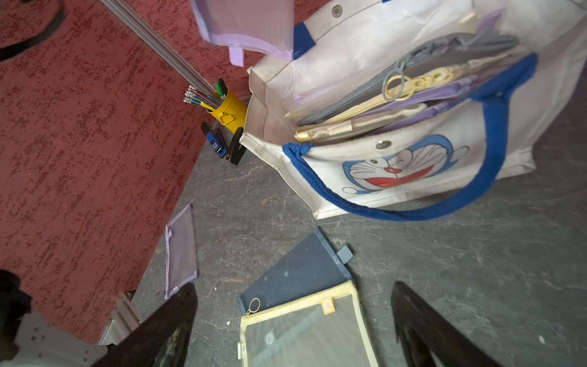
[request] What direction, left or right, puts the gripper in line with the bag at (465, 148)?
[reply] right
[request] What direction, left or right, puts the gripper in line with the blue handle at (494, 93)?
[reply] right
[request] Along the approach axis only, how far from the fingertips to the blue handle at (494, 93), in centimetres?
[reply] 8.1
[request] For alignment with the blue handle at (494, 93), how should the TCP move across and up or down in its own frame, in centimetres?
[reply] 13.2 right and 7.5 up
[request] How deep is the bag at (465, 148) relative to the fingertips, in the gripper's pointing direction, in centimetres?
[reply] 14.5
